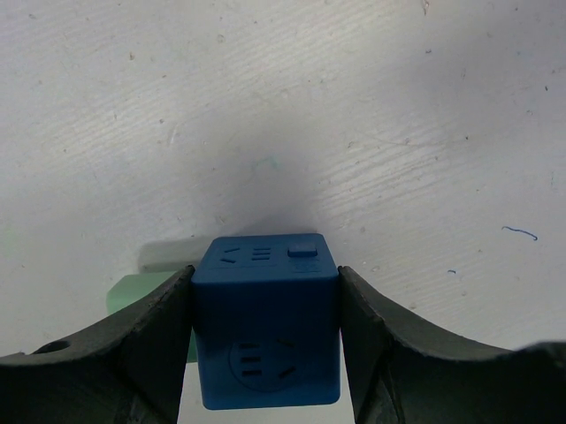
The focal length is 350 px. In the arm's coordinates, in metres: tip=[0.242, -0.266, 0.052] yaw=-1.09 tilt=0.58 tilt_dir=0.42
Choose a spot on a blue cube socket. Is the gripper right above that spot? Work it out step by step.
Blue cube socket: pixel (266, 289)
Where the gripper would land: (269, 271)
Offset right in the image ≈ -0.001 m
Offset up in the image ≈ 0.003 m
Image right, in the arm's axes = (cos(yaw), sin(yaw)) = (cos(-1.09), sin(-1.09)) = (0.462, -0.887)
Image up, in the arm's axes = (-sin(yaw), cos(yaw)) = (0.887, 0.462)
Move = offset right · image right + offset up · image up = -0.001 · (0.462, -0.887) + 0.003 · (0.887, 0.462) = (0.002, 0.002) m
Goal = tip + move = (0.242, -0.266) + (0.002, 0.002) = (0.244, -0.264) m
Distance to move = √(0.002² + 0.002²) = 0.003 m
Lined up (within 0.02 m)? 0.003 < 0.02, so yes
